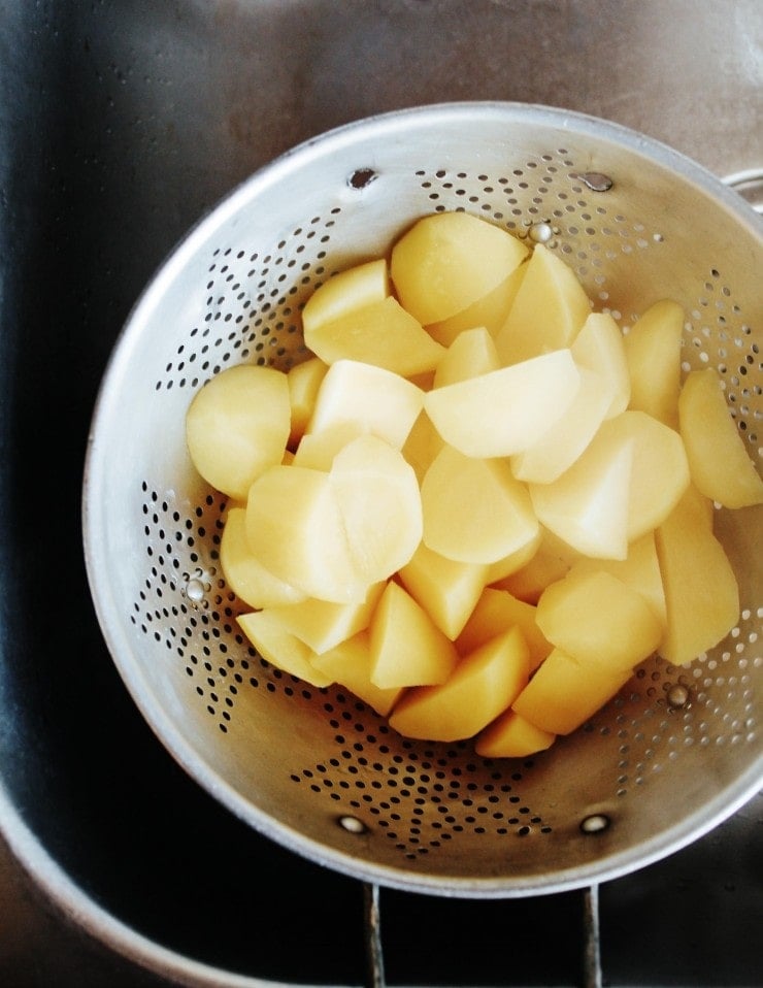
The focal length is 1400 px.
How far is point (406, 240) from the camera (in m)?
0.45
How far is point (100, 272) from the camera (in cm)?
49.1
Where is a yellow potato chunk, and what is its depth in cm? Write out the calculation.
Position in the image: (694, 584)
Opposite edges: (688, 493), (698, 654)
Size in the image = √((698 - 688)² + (654 - 493)²) = 161 px
Physical size ≈ 5.0 cm
Depth = focal length · physical size / size in the image = 1400 · 5.0 / 161 = 43.5 cm
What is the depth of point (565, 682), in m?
0.44
